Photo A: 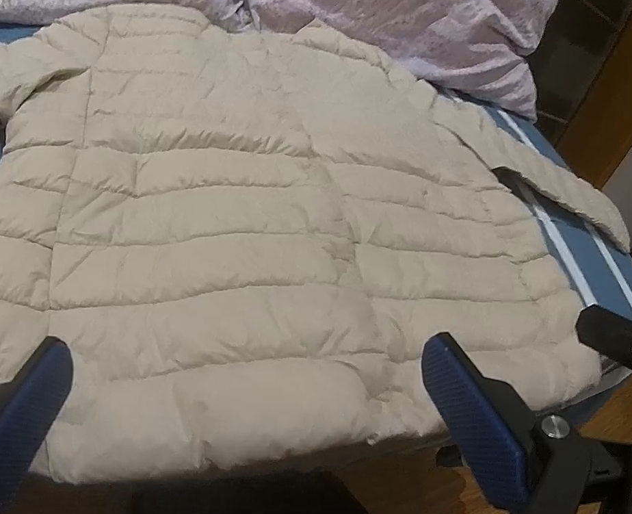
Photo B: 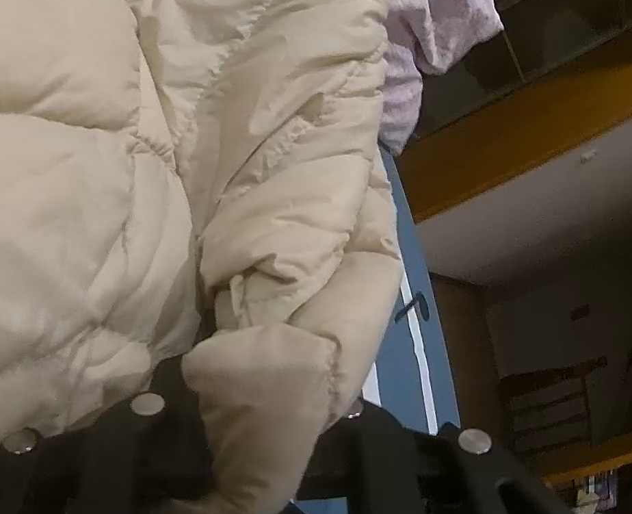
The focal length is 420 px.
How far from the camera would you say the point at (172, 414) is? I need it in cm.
7.9 cm
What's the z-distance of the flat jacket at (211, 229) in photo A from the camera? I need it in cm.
26.6 cm
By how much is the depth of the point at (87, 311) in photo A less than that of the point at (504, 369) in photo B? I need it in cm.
401.0 cm
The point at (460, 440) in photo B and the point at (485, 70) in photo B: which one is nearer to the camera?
the point at (460, 440) in photo B
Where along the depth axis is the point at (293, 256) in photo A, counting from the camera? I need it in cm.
26.6 cm
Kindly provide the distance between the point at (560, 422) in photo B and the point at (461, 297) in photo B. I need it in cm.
174.1 cm
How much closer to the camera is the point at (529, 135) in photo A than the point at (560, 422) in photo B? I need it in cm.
267.4 cm
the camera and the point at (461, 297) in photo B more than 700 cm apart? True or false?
false
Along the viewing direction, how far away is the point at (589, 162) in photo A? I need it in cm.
151.9 cm
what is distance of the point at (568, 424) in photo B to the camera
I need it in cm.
329.0 cm
